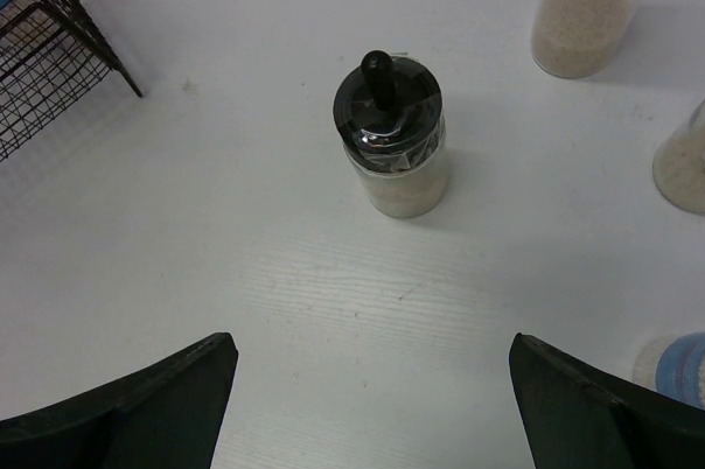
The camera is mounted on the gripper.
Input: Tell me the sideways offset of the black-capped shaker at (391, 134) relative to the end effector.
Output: right 0.011 meters
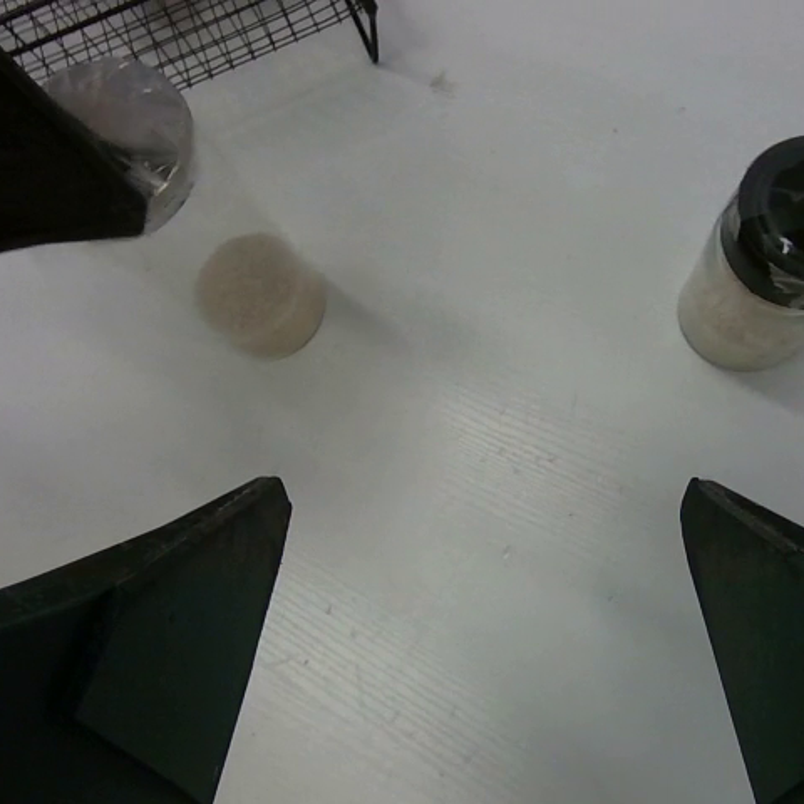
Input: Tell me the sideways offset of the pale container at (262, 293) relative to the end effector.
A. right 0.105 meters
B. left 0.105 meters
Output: B. left 0.105 meters
